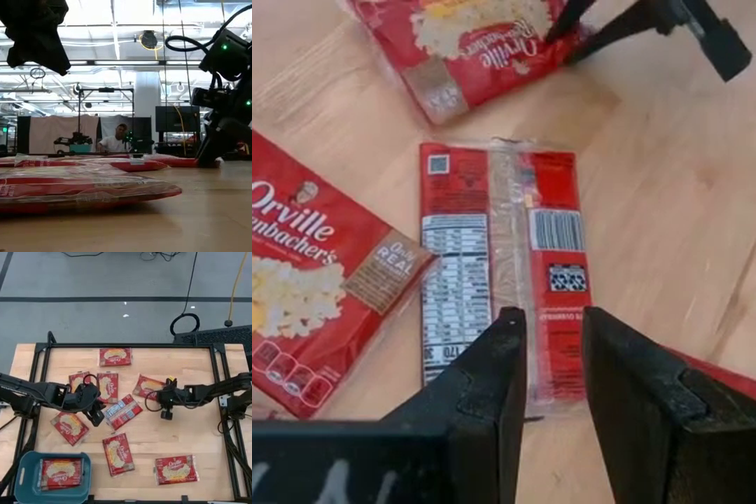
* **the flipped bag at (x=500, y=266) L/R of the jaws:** Left.
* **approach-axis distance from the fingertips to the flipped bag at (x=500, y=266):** 5.7 inches.
